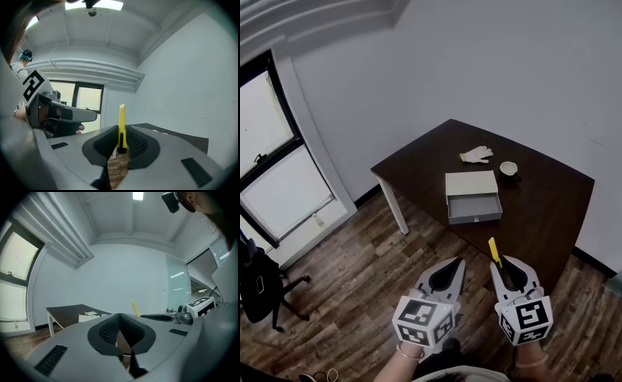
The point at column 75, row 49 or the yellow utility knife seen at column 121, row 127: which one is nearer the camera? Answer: That would be the yellow utility knife seen at column 121, row 127.
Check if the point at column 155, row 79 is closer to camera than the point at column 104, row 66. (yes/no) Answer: Yes
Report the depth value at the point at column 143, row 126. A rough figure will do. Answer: The point at column 143, row 126 sits about 102 cm away.
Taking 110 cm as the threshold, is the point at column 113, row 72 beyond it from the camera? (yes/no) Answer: Yes
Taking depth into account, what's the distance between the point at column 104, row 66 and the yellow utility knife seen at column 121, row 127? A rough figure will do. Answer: Roughly 174 cm.
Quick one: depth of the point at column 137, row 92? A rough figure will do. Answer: I'd say 198 cm.
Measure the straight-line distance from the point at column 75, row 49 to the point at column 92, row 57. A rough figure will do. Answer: They're about 90 cm apart.
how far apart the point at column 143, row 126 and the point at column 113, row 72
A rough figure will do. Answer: About 160 cm.
